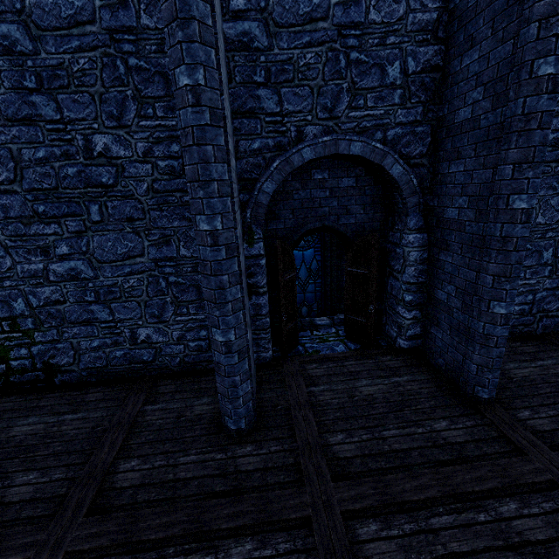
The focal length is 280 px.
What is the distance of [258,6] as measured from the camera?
4.23 metres

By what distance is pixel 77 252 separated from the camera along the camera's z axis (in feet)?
16.5

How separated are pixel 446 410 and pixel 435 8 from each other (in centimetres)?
645

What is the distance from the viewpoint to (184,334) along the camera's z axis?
568cm

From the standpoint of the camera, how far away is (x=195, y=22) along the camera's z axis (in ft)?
9.04

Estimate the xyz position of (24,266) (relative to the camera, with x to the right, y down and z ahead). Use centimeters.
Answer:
(-459, -23, 502)

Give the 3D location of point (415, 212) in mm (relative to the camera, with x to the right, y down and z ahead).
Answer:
(2597, -1277, 5344)

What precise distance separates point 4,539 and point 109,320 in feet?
10.3

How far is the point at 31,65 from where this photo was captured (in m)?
4.19

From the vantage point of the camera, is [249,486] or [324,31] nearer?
[249,486]

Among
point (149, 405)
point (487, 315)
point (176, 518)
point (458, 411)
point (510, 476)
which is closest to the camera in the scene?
point (176, 518)

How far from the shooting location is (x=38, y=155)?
4.54 metres

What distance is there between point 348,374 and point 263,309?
2.15 meters

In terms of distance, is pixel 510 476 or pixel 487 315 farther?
pixel 487 315

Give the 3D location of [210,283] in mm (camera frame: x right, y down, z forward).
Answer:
(-875, 50, 3566)

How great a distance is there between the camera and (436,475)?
352cm

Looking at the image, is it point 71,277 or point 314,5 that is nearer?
point 314,5

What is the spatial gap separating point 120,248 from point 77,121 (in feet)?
6.80

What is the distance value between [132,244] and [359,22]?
5.26 meters

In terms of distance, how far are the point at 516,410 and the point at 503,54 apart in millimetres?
5140

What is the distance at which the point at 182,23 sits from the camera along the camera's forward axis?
2744 millimetres

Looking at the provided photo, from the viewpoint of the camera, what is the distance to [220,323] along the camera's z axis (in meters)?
3.71

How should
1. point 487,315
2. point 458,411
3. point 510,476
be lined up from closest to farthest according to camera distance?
point 510,476
point 487,315
point 458,411
